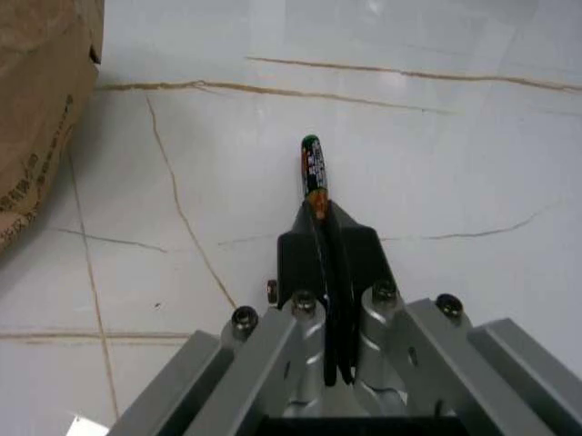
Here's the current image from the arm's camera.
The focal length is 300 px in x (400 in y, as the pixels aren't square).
[request] Give me the direct distance from the spot at column 181, row 403 to the spot at column 451, row 407. (Unit: centimetres)
[reply] 5.9 cm
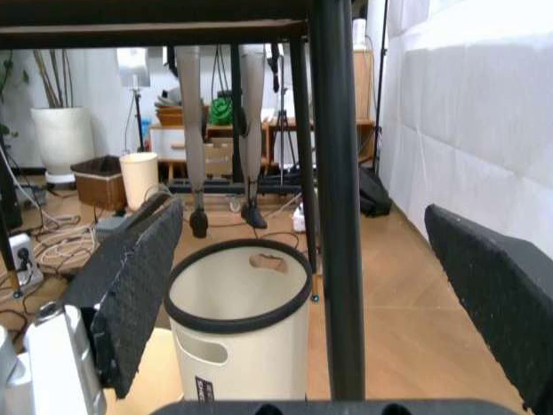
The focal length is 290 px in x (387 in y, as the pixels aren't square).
[request] Give me the direct distance from the spot at column 221, row 146 to the spot at column 38, row 165. (Unit: centimetres)
[reply] 198.9 cm
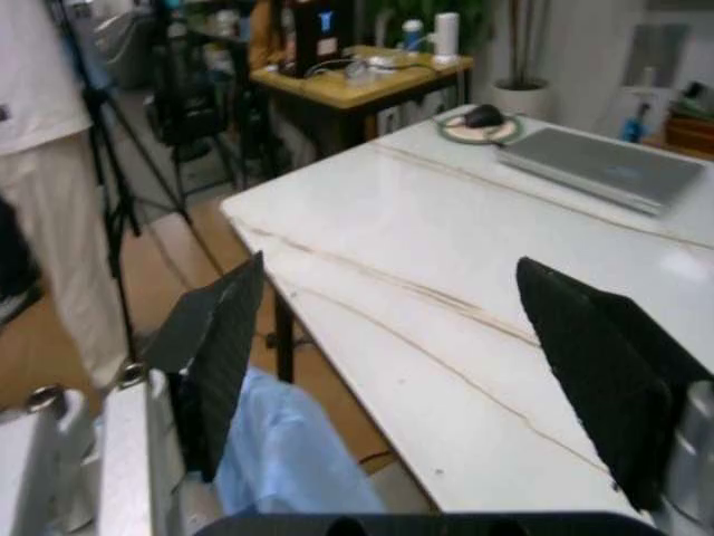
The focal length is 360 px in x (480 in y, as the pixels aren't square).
[request] Give me the direct distance from the spot at column 80, row 250 to the spot at column 39, row 107. (Unit: centimetres)
[reply] 34.2 cm
